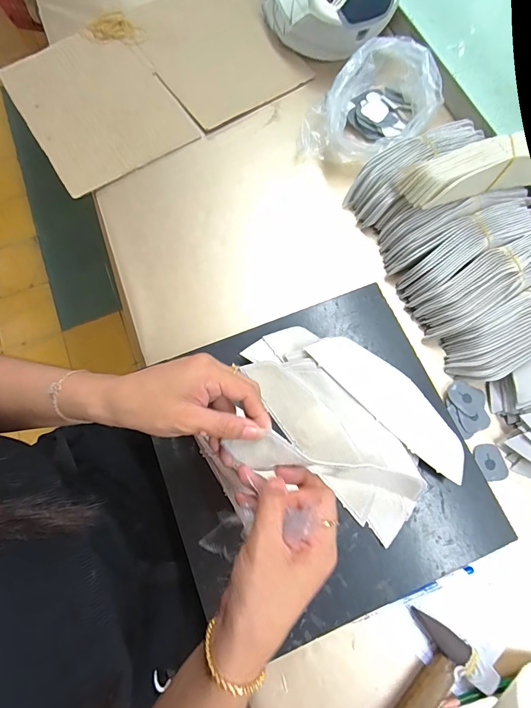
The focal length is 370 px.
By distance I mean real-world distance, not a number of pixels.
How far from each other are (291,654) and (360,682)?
0.069 metres

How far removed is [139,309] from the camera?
457 millimetres

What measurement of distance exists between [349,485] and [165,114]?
57.9cm

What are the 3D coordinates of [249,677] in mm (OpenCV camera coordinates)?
(-10, 200, 226)

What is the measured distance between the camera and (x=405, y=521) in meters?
0.357

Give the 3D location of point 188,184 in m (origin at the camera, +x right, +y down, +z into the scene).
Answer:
(-0.110, -0.241, 0.520)

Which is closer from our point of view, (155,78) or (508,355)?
(508,355)

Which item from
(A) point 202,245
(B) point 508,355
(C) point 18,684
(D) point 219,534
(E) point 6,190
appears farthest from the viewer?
(E) point 6,190

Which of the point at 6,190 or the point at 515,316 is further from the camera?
the point at 6,190

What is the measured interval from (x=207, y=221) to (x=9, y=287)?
43.27 inches

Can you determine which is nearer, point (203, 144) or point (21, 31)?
point (203, 144)

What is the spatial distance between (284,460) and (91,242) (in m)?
1.074

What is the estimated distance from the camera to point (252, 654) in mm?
224

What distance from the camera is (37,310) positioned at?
1245 mm

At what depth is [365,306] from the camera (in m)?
0.431

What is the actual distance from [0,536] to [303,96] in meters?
0.635

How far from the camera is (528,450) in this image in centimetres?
38.2

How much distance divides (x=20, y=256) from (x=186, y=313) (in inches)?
44.56

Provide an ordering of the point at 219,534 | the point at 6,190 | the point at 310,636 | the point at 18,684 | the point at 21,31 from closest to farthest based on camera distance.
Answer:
the point at 18,684, the point at 219,534, the point at 310,636, the point at 6,190, the point at 21,31

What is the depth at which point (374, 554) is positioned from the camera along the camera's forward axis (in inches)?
13.79

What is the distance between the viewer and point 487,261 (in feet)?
1.349

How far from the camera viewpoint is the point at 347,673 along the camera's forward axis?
339mm

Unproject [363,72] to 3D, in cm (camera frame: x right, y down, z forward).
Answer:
(13.1, -37.4, 48.6)
